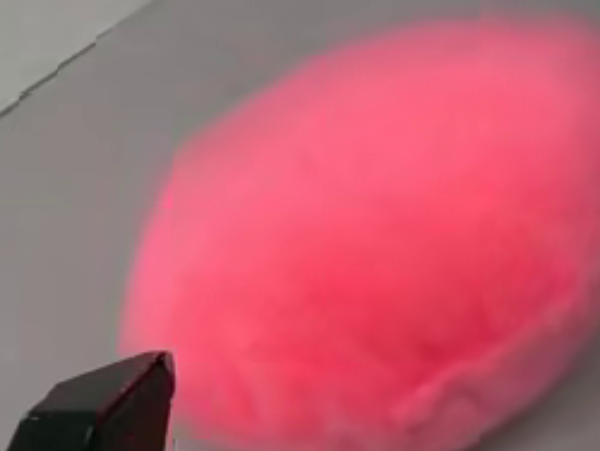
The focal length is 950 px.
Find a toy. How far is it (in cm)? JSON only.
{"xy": [392, 245], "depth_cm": 13.6}
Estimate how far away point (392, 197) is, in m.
0.139
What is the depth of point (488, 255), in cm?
13.4
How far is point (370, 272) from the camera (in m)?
0.136
